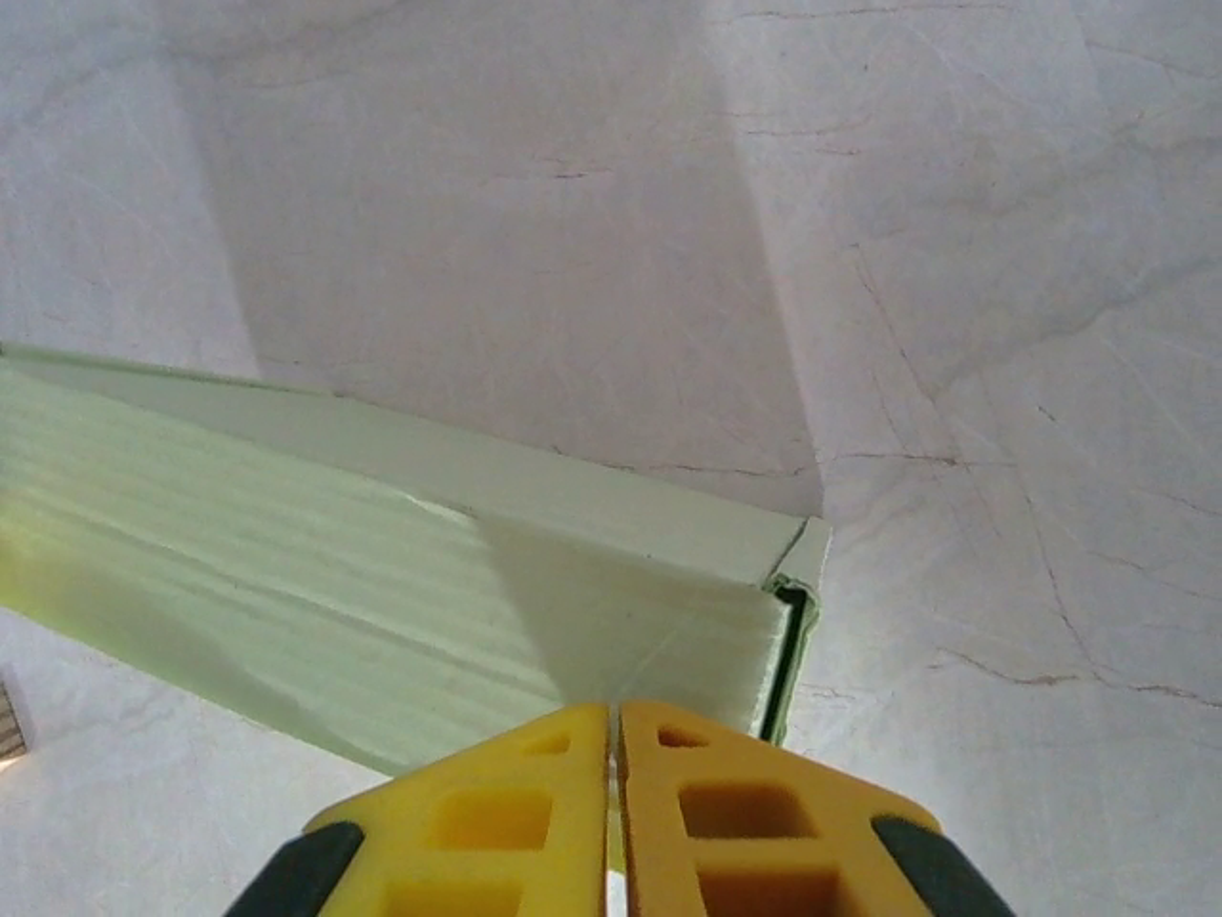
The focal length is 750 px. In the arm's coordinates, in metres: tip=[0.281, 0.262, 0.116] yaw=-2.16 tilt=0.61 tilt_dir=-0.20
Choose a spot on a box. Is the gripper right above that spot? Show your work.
Box: pixel (344, 554)
Going straight down, the gripper lands at: (716, 634)
Offset right in the picture ≈ -0.040 m
Offset up in the picture ≈ 0.022 m
Picture right, in the arm's axes = (cos(yaw), sin(yaw)) = (cos(-2.16), sin(-2.16)) = (-0.556, -0.831)
Picture up, in the arm's axes = (-sin(yaw), cos(yaw)) = (0.831, -0.556)
Move = offset right × picture right + offset up × picture up = -0.040 × (-0.556, -0.831) + 0.022 × (0.831, -0.556) = (0.041, 0.021) m
Goal = tip + move = (0.281, 0.262) + (0.041, 0.021) = (0.322, 0.283) m
Distance to move = √(0.041² + 0.021²) = 0.046 m
Lined up (within 0.02 m)? 0.046 ≥ 0.02, so no
